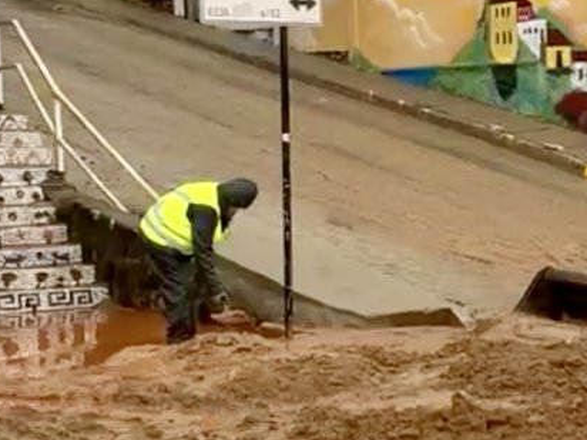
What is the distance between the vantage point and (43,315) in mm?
13968

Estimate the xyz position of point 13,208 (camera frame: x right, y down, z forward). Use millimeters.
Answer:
(-2428, -97, 14637)

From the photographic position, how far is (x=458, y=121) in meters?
21.0

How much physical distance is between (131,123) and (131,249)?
4.29 m

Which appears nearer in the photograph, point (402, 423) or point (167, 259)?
point (402, 423)

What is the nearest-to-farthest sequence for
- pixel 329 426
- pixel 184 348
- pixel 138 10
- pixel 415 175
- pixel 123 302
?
pixel 329 426 → pixel 184 348 → pixel 123 302 → pixel 415 175 → pixel 138 10

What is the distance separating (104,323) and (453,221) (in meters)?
3.84

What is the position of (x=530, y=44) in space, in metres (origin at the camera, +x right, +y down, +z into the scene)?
(3.08, -2.28, 21.54)

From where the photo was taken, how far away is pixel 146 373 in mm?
10322

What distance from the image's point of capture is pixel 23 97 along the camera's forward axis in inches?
702

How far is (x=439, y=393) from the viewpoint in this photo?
30.4ft

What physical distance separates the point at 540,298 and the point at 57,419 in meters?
4.18

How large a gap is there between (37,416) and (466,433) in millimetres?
2268

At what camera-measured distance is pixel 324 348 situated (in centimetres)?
1094

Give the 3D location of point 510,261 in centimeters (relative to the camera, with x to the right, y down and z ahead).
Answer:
(188, 36, 1431)

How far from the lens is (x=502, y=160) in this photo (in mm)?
19470

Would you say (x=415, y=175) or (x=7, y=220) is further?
(x=415, y=175)

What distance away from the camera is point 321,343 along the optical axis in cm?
1131

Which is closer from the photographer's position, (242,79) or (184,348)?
(184,348)

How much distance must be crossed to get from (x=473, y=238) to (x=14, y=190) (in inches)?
162

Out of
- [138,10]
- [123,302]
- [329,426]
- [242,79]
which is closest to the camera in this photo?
[329,426]

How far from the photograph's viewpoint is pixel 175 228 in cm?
1183

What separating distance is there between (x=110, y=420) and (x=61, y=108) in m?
8.23
